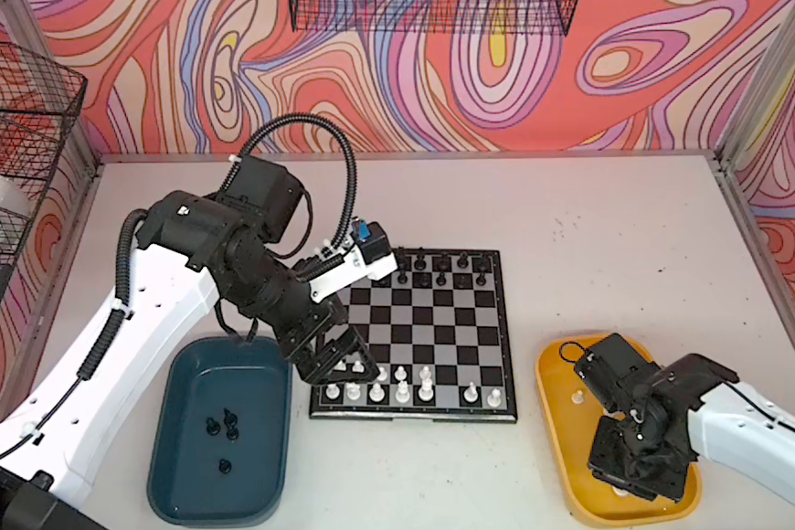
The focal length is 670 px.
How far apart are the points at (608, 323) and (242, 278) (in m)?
0.676
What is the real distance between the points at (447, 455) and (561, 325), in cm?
27.5
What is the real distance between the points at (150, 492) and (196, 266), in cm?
43.0
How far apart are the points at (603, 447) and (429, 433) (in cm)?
23.9
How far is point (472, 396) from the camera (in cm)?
90.8
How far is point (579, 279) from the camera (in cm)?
106.7
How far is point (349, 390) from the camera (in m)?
0.909
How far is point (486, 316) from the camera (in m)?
1.008
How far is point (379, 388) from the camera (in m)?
0.904
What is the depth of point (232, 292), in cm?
59.7
